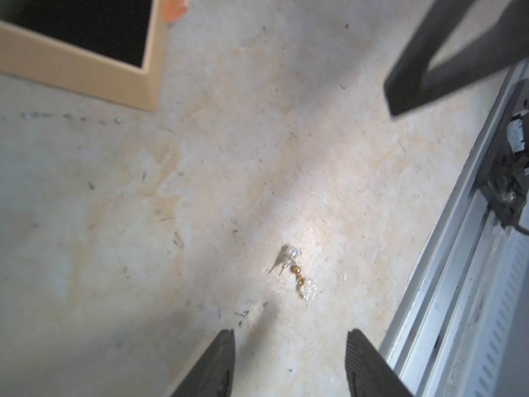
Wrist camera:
how far till the fingertips are even with the metal rail at pixel [439, 309]
7.1 cm

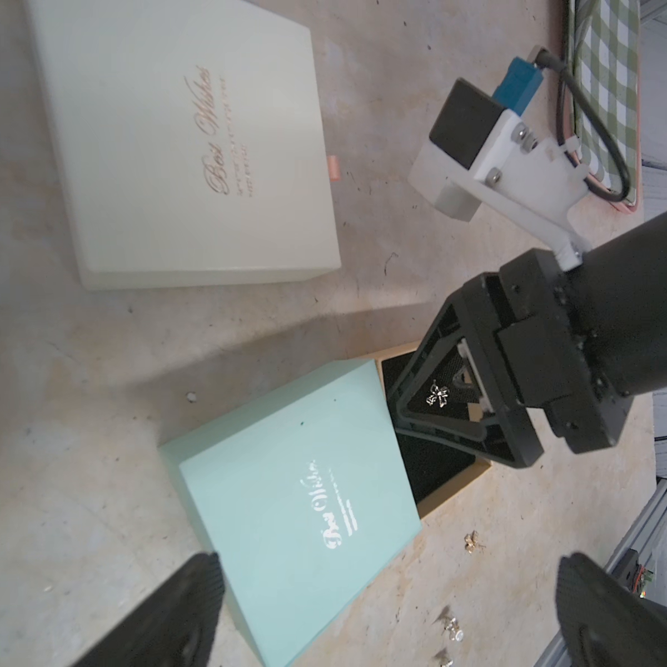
how far till the fingertips are even with the mint-green box at pixel [294, 479]
5.0 cm

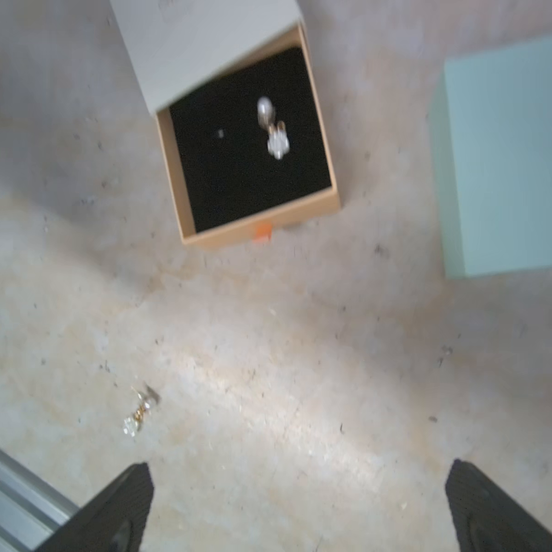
how far till the fingertips are even with the jewelry box at pixel [201, 47]
13.6 cm

